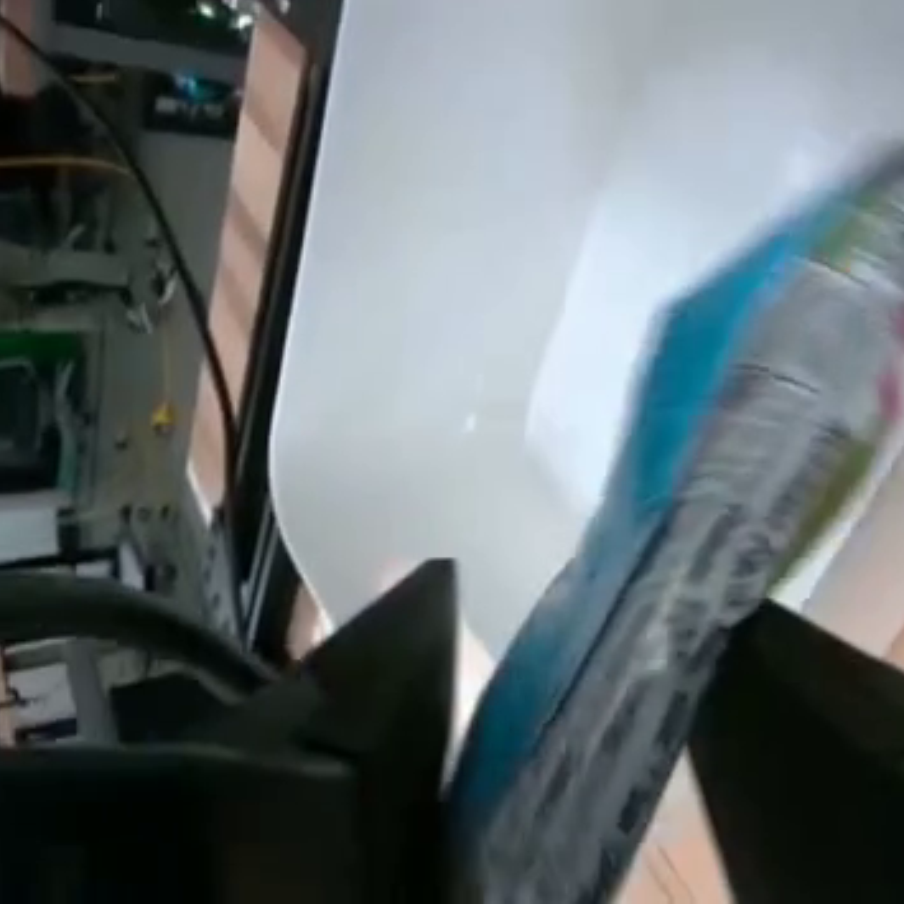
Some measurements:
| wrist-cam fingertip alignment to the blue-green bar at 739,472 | right 1.4 centimetres and up 2.7 centimetres |
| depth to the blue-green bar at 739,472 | 7.8 centimetres |
